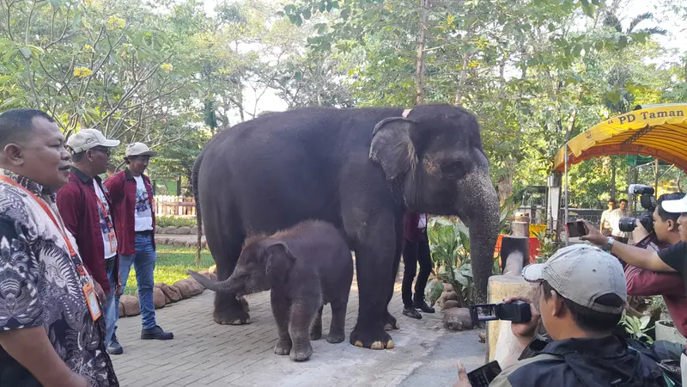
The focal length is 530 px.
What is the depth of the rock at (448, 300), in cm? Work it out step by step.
Edge pixels: (437, 302), (458, 298)
Actual size ≈ 28.3 cm
Apparent size = √((458 − 437)² + (302 − 298)²) = 21 px
Depth = focal length × actual size ÷ apparent size = 530 × 28.3 ÷ 21 = 714.2 cm
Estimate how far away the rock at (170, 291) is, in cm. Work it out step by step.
Edge pixels: (161, 282), (175, 302)
Actual size ≈ 33.6 cm
Apparent size = √((175 − 161)² + (302 − 282)²) = 24 px
Depth = focal length × actual size ÷ apparent size = 530 × 33.6 ÷ 24 = 742.0 cm
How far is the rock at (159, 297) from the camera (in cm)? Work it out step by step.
Edge pixels: (157, 287), (158, 308)
Actual size ≈ 28.3 cm
Apparent size = √((158 − 157)² + (308 − 287)²) = 21 px
Depth = focal length × actual size ÷ apparent size = 530 × 28.3 ÷ 21 = 714.2 cm
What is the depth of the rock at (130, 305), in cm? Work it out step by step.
Edge pixels: (129, 294), (129, 316)
Actual size ≈ 26.4 cm
Apparent size = 316 − 294 = 22 px
Depth = focal length × actual size ÷ apparent size = 530 × 26.4 ÷ 22 = 636.0 cm
